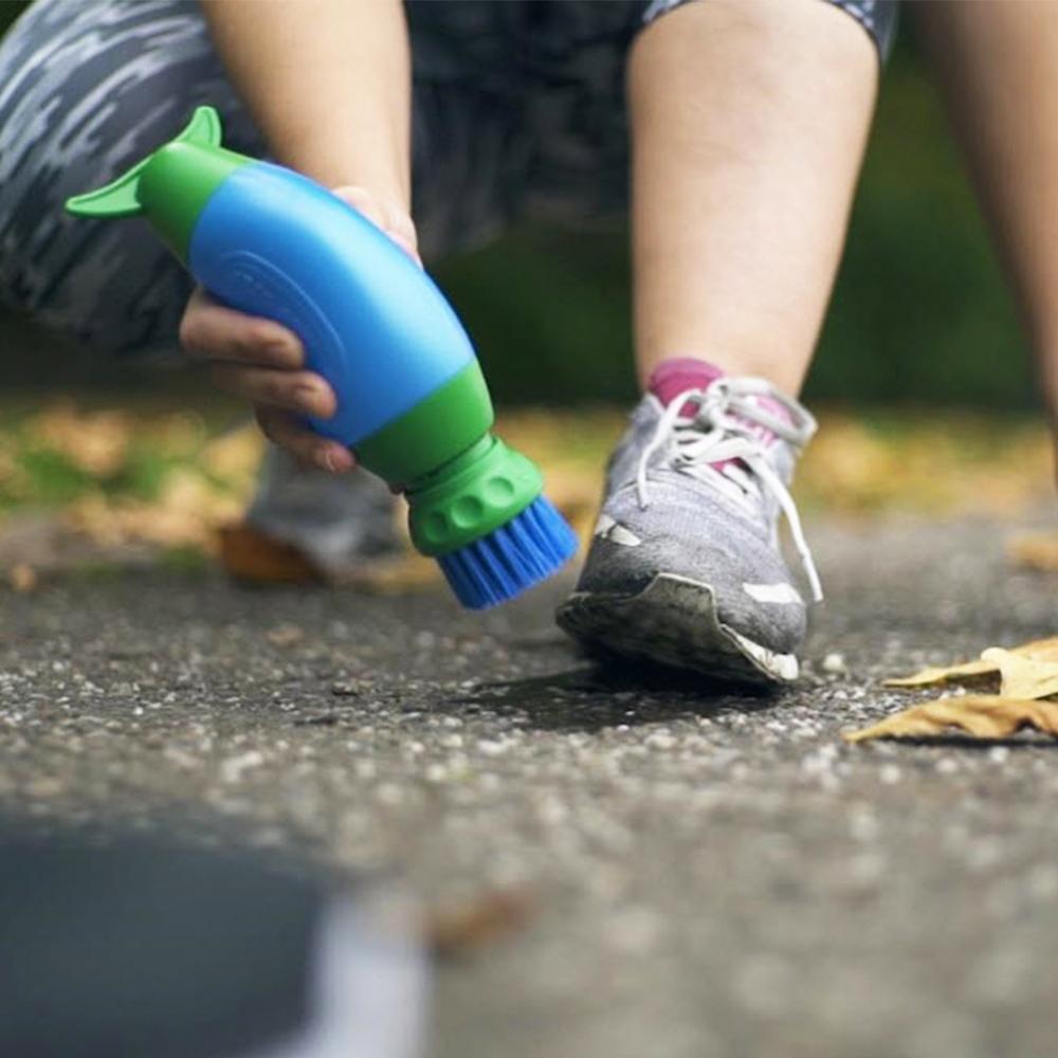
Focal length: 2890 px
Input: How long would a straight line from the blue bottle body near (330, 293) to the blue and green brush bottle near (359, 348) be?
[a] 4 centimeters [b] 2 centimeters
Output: b
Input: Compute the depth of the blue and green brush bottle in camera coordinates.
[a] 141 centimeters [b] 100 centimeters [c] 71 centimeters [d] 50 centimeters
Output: b
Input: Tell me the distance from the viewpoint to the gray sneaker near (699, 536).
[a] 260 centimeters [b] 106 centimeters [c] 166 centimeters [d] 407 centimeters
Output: b
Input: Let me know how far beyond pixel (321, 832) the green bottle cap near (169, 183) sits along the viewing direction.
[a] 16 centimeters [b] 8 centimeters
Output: a
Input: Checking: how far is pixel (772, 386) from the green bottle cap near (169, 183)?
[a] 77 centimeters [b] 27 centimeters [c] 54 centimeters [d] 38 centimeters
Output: b
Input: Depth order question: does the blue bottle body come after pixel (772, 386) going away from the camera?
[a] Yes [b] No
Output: b
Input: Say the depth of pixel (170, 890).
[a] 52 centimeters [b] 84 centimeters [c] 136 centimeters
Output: b
